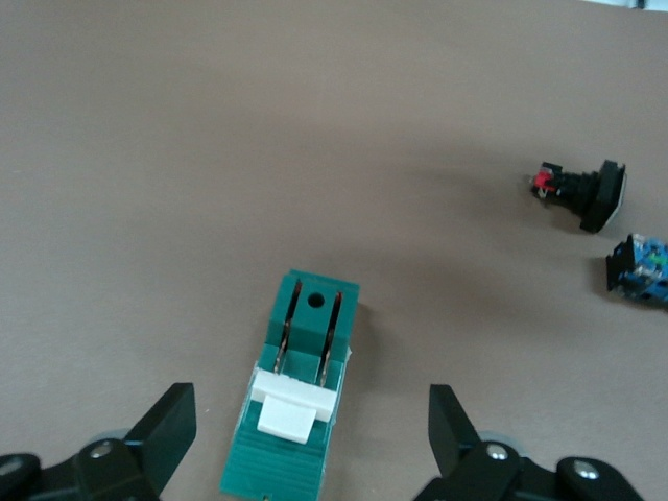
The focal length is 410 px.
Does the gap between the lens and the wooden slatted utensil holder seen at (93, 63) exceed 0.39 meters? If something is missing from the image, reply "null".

null

Tell me the distance from the camera to point (541, 342).

0.259 meters.

Give the pixel coordinates of a switch. If something is missing from the image, reply "null".

(297, 418)

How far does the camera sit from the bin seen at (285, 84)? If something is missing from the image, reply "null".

null

